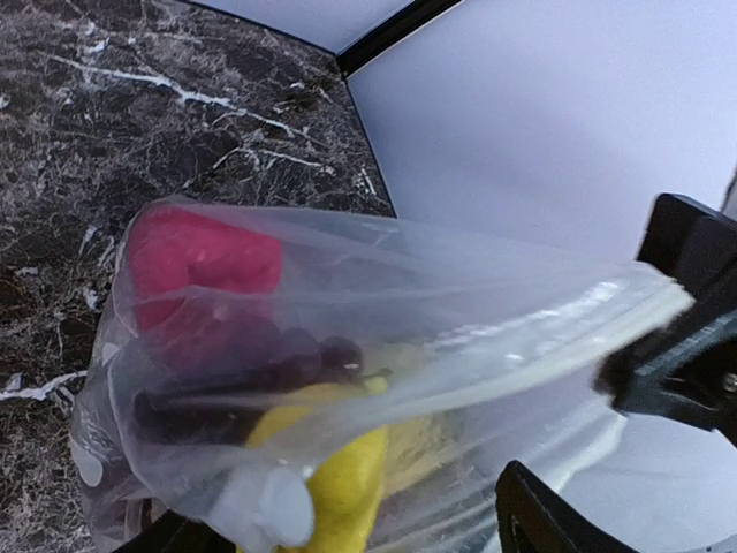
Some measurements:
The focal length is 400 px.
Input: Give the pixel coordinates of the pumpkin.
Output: I don't see the pumpkin anywhere in the frame.
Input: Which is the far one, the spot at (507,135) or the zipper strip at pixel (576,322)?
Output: the spot at (507,135)
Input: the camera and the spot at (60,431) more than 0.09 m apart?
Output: yes
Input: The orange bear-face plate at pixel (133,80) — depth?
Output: I can't see the orange bear-face plate here.
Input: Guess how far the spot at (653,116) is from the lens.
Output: 0.367 m
